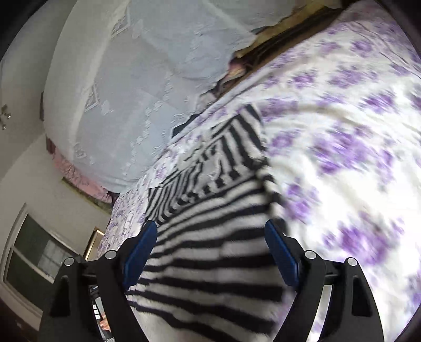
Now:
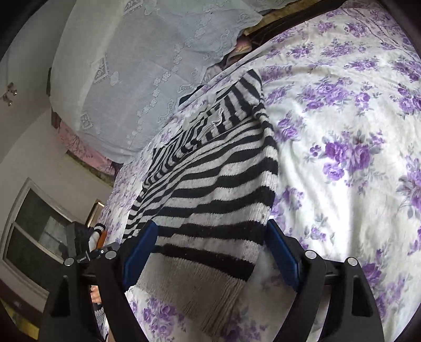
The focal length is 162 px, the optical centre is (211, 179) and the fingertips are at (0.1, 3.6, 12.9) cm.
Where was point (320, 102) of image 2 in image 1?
[337, 164]
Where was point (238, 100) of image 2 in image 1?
[237, 147]
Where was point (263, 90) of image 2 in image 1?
[265, 132]
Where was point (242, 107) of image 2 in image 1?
[242, 158]
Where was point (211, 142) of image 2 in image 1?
[209, 199]
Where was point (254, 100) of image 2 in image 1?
[256, 152]
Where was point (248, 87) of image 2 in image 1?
[247, 130]
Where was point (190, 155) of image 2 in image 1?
[188, 210]
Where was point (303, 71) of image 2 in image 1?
[311, 110]
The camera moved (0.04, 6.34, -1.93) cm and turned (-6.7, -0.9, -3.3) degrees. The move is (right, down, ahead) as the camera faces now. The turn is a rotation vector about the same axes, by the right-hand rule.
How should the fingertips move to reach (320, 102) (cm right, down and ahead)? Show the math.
In image 1: (337, 164)
Lens distortion: too large to triangulate
Depth by eye ≈ 13.4 cm
Right of the camera ≈ 11.9 cm
Down from the camera ≈ -8.4 cm
From the fingertips = (right, down, depth) - fingertips = (11.9, -8.4, 13.4) - (0.1, 3.6, 12.9) = (11.8, -12.0, 0.5) cm
Between the fingers? no
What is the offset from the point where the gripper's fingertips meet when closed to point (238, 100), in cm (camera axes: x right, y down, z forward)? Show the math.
In image 1: (237, 147)
Lens distortion: too large to triangulate
Depth by eye ≈ 27.2 cm
Right of the camera ≈ 5.0 cm
Down from the camera ≈ -14.4 cm
From the fingertips = (right, down, depth) - fingertips = (5.0, -14.4, 27.2) - (0.1, 3.6, 12.9) = (4.9, -18.0, 14.3) cm
Between the fingers? no
